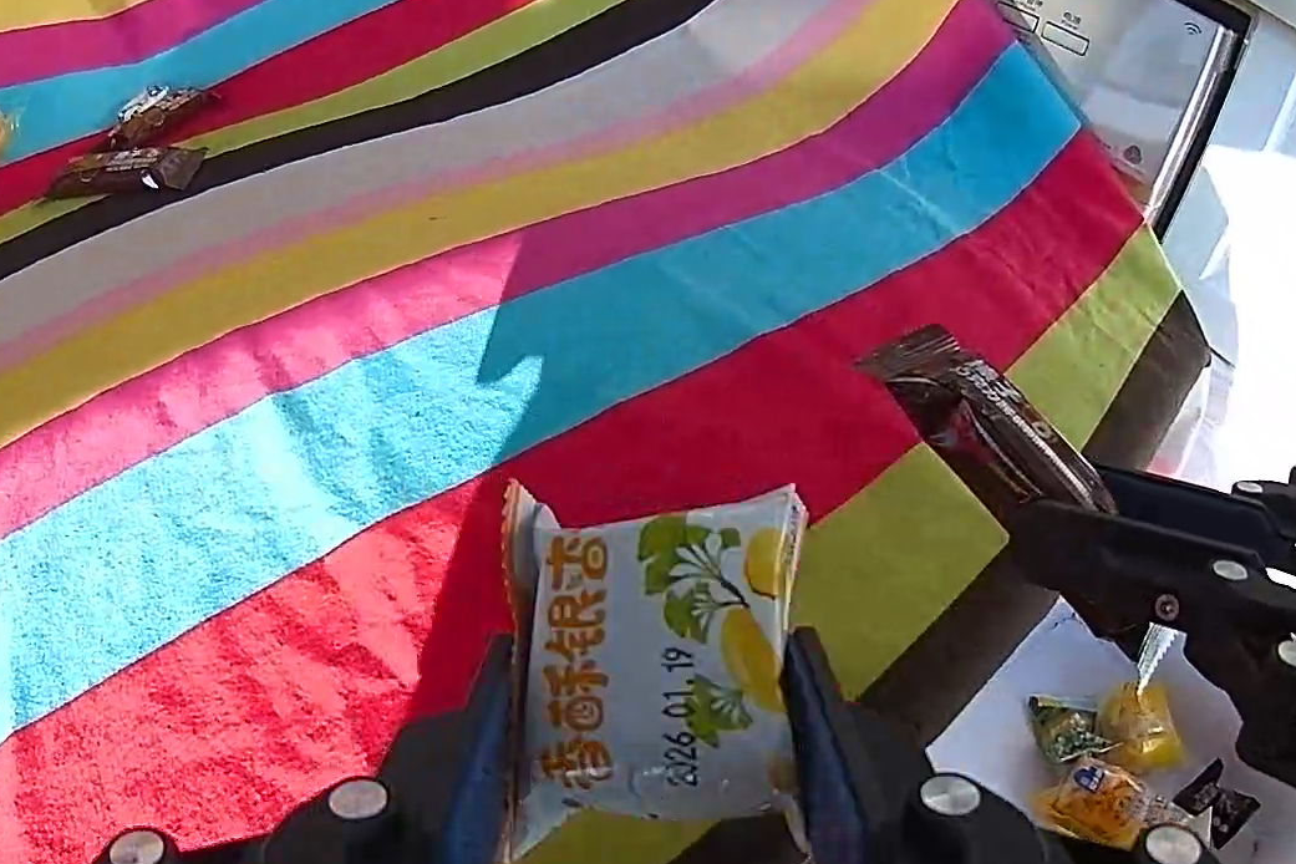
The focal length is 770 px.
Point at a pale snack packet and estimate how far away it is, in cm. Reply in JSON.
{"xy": [661, 661], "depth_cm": 10.1}
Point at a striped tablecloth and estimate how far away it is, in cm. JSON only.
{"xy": [164, 418], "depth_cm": 20.3}
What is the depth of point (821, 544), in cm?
20.5
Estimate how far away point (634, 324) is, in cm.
26.3
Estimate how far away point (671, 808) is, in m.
0.095
